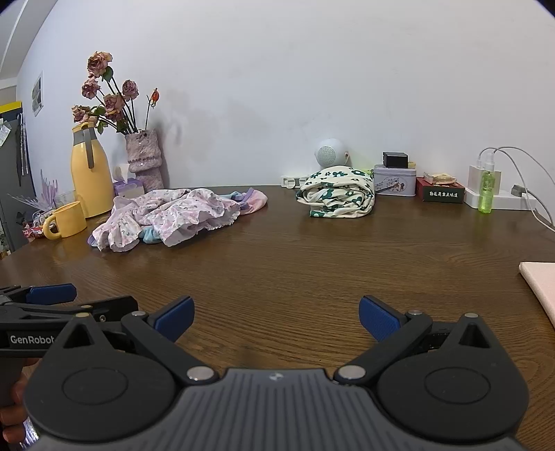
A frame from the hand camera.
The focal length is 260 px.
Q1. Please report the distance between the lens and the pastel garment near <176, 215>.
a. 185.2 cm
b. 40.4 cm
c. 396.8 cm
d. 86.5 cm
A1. b

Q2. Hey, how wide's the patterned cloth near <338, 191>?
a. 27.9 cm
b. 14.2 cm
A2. b

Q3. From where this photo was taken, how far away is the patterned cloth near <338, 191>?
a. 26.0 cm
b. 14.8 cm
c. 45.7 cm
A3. c

